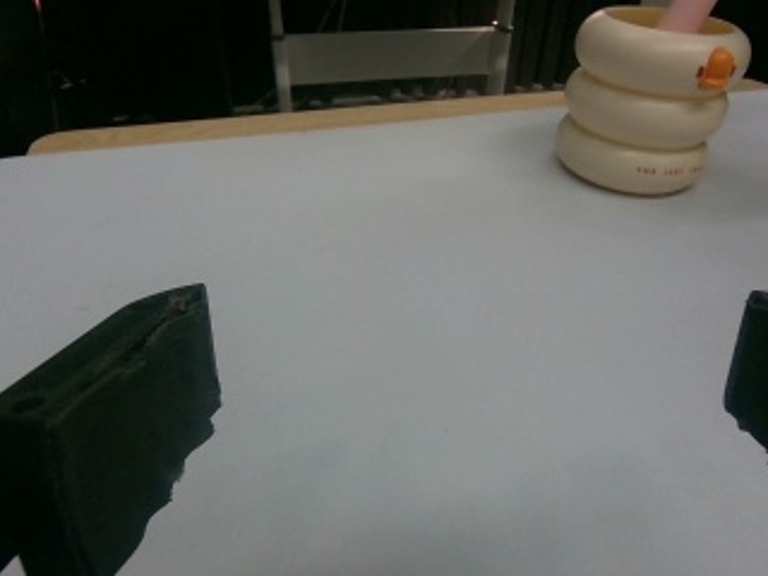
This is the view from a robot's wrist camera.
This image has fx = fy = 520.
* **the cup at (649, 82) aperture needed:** 9.7cm
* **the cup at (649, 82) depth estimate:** 29.9cm
